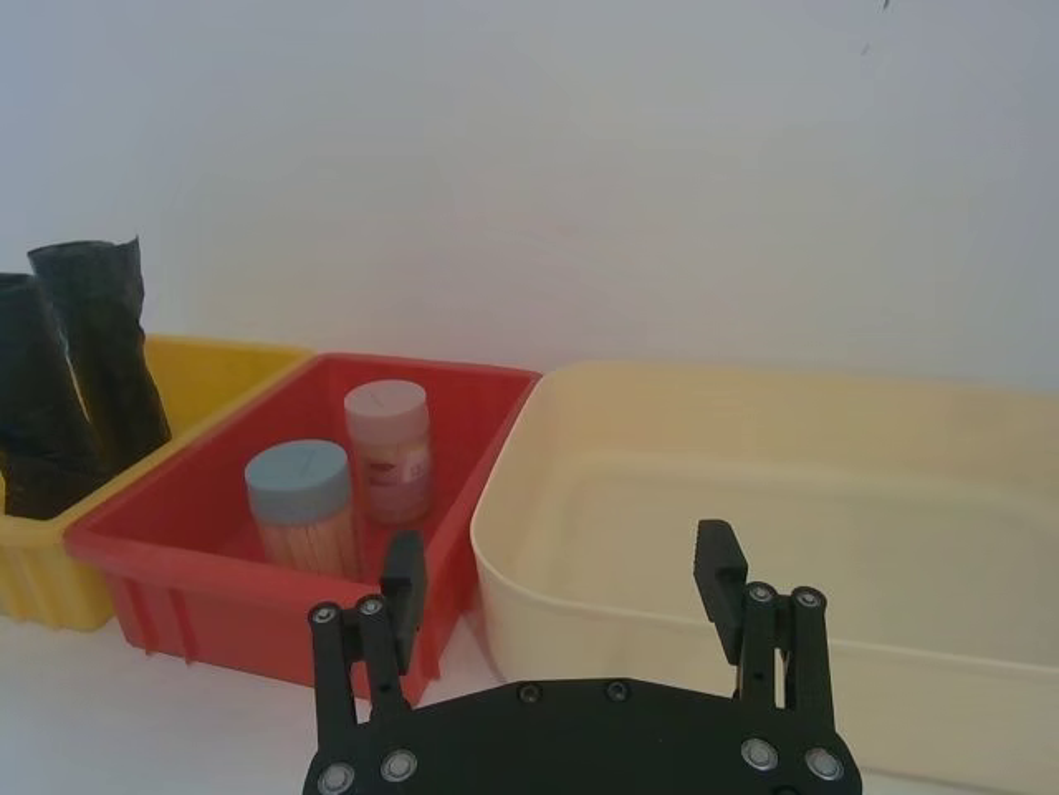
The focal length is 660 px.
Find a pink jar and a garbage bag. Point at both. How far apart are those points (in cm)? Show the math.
Pink jar: at (388, 418), depth ~ 37.9 cm
Garbage bag: at (90, 277), depth ~ 40.5 cm
Gap in the image plane ~ 21.2 cm
Depth gap = 40.5 - 37.9 = 2.6 cm
Distance = sqrt(gap in the image plane**2 + depth gap**2) = sqrt(21.2**2 + 2.6**2) = 21.4 cm
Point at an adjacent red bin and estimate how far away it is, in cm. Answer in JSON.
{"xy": [196, 588], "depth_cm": 27.5}
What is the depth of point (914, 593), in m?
0.36
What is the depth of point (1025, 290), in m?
0.46
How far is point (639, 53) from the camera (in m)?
0.44
